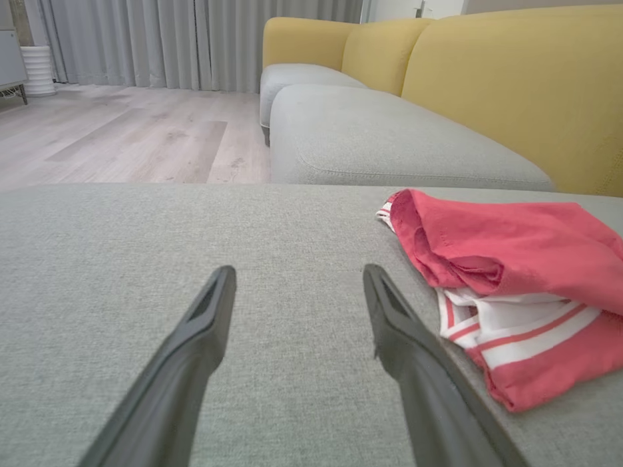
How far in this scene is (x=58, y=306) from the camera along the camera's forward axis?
0.619 feet

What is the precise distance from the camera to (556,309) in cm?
19.4

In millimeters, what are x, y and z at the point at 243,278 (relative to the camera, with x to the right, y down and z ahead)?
(-48, 31, 225)

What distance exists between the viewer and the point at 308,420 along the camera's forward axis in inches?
5.78

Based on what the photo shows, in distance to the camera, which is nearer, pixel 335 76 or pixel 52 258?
pixel 52 258

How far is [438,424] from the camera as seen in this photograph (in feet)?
0.202

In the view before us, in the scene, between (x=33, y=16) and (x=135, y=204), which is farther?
(x=33, y=16)

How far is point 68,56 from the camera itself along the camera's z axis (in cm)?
292.0

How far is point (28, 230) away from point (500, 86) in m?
1.077

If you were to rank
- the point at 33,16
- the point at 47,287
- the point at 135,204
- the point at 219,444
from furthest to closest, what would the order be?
1. the point at 33,16
2. the point at 135,204
3. the point at 47,287
4. the point at 219,444

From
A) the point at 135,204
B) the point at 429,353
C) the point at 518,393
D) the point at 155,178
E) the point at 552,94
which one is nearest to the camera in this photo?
the point at 429,353

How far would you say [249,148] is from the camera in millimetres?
1737

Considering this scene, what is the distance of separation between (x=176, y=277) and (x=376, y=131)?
0.607 metres

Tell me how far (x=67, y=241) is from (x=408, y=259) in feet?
0.899

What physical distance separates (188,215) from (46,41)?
12.513 feet

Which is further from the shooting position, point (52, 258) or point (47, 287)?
point (52, 258)

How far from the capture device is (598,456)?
5.76 inches

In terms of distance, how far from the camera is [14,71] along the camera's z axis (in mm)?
2027

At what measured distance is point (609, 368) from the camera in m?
0.179

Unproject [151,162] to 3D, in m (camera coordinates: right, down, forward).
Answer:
(-0.714, -0.317, 1.432)

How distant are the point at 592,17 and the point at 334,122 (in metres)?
0.579

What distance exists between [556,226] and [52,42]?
4.039 meters

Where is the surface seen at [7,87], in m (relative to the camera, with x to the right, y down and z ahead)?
(-1.955, -0.948, 1.972)
